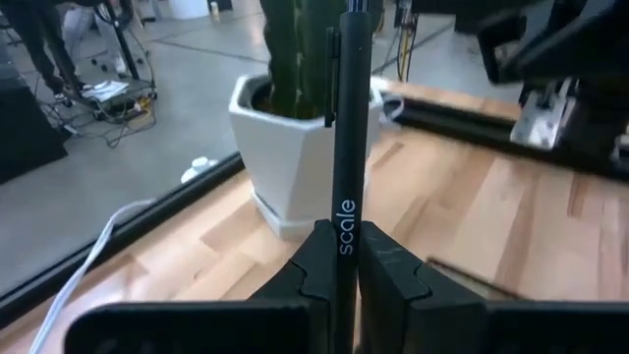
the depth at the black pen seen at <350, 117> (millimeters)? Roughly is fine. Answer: Looks like 98 mm.
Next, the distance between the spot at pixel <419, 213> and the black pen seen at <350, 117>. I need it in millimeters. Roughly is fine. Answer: 276 mm
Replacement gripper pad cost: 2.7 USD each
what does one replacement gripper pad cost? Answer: 2.7 USD
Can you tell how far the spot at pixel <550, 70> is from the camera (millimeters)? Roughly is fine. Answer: Around 193 mm.
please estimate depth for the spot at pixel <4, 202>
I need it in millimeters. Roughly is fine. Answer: The spot at pixel <4, 202> sits about 1824 mm away.
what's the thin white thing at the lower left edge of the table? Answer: It's a white cable running over the table edge.
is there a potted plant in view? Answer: Yes, there is
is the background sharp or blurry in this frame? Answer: A bit blurry
